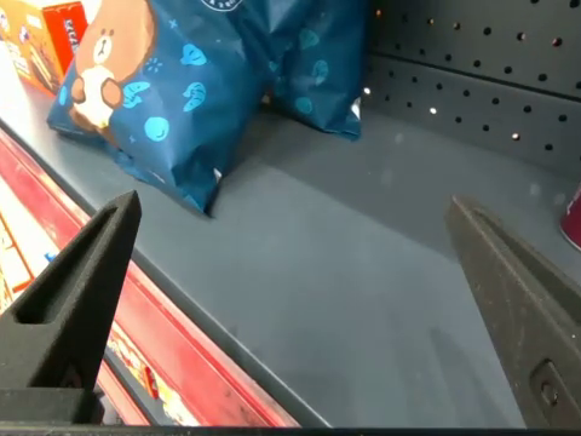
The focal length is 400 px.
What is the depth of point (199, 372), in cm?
22.3
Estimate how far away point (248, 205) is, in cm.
30.5
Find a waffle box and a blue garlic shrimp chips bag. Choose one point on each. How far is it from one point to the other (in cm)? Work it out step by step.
Waffle box: at (41, 24), depth ≈ 37.5 cm
Blue garlic shrimp chips bag: at (170, 74), depth ≈ 27.6 cm
Difference in the image plane ≈ 17.0 cm
Depth difference = 37.5 - 27.6 = 9.9 cm
Distance = sqrt(difference in the image plane^2 + depth difference^2) = sqrt(17.0^2 + 9.9^2) = 19.7 cm
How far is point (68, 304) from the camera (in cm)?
8.0
